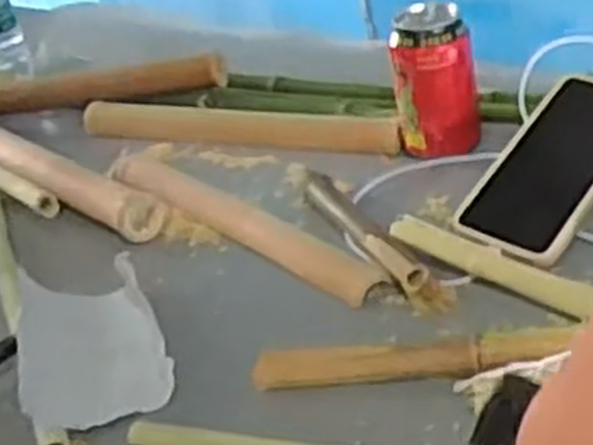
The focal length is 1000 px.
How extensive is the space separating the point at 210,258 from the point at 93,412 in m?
0.165

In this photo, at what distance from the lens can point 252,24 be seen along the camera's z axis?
1528 mm

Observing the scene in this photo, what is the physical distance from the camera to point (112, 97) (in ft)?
3.149

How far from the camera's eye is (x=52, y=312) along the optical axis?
2.079ft

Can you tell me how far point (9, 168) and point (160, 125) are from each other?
0.132m

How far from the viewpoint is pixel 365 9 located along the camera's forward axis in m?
1.601

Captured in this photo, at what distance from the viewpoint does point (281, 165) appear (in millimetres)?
828

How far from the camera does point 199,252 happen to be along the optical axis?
74.0 centimetres

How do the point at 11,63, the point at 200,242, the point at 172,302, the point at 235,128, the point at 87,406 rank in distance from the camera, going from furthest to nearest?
the point at 11,63 → the point at 235,128 → the point at 200,242 → the point at 172,302 → the point at 87,406

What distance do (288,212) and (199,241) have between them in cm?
6.8

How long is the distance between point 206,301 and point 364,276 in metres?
0.103

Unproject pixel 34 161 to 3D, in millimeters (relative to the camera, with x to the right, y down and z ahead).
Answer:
(-204, -48, 840)

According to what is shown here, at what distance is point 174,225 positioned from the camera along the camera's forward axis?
0.775 meters

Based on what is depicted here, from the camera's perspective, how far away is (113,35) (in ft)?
3.785

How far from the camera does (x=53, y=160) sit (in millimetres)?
837

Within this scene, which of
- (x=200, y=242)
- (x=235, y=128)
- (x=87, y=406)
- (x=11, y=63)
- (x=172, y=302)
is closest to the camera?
(x=87, y=406)

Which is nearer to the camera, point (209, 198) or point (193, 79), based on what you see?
point (209, 198)

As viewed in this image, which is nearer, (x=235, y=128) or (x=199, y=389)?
(x=199, y=389)

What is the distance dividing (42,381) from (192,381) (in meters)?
0.083

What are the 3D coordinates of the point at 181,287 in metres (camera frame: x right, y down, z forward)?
(-0.074, 0.043, 0.681)

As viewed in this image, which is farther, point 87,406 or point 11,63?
point 11,63

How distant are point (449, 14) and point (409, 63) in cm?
5.4

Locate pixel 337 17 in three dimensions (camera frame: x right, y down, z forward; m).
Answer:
(0.067, -0.328, 1.604)
